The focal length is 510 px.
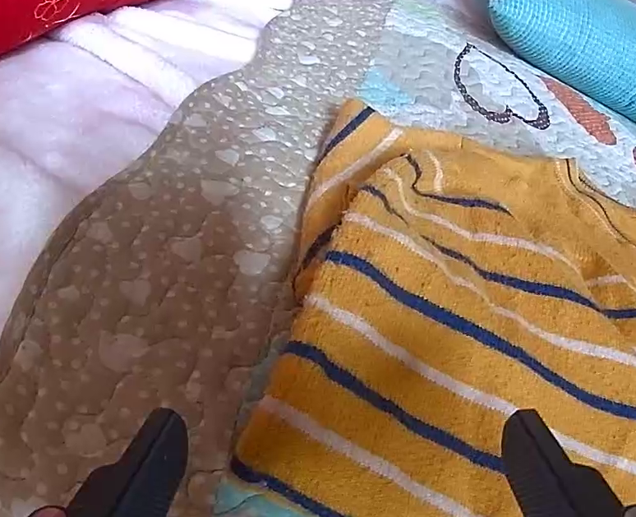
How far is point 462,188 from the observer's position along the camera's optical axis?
0.839 feet

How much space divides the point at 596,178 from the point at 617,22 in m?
0.256

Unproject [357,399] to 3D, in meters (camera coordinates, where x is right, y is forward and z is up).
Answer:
(0.012, 0.153, -0.044)

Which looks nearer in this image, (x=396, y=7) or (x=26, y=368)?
(x=26, y=368)

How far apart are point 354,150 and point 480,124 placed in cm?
18.0

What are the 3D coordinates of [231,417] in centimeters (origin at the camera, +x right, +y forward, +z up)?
(-3.1, 16.8, -5.5)

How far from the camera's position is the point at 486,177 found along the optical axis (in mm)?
283

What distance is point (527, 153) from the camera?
0.394 m

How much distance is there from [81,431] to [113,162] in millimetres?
151

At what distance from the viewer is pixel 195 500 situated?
0.469 ft

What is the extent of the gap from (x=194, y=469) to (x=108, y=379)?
4.4 cm

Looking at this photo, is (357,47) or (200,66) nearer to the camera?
(200,66)

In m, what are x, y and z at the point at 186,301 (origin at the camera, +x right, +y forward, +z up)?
(-0.052, 0.195, -0.017)

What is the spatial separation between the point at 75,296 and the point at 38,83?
0.192m

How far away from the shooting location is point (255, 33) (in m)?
0.401

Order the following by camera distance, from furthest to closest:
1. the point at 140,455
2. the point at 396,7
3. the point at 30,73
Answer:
the point at 396,7 → the point at 30,73 → the point at 140,455

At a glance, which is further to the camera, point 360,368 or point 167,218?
point 167,218

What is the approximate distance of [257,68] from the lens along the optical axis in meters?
0.340

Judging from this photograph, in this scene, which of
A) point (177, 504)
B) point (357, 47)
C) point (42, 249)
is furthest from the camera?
point (357, 47)

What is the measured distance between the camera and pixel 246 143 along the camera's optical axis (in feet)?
0.882

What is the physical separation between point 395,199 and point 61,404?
0.157 meters

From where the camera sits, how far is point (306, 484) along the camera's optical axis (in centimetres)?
13.5

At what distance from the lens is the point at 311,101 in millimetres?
338
